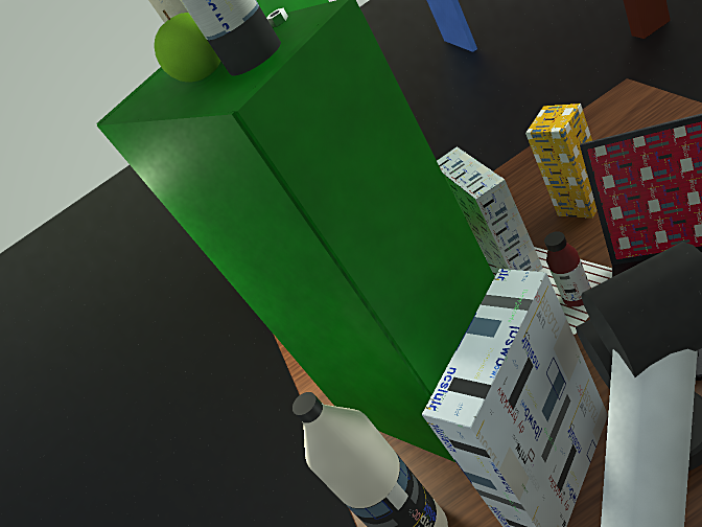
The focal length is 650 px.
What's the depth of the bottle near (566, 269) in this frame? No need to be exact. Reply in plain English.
983 millimeters or so.
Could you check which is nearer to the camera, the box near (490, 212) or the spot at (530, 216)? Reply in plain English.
the box near (490, 212)
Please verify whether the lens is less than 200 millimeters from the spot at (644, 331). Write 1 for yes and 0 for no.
0
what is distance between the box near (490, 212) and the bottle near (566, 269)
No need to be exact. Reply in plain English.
Roughly 146 millimeters.
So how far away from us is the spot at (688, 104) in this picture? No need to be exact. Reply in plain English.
1252 millimeters.
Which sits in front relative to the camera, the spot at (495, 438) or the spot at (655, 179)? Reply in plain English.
I'd say the spot at (495, 438).
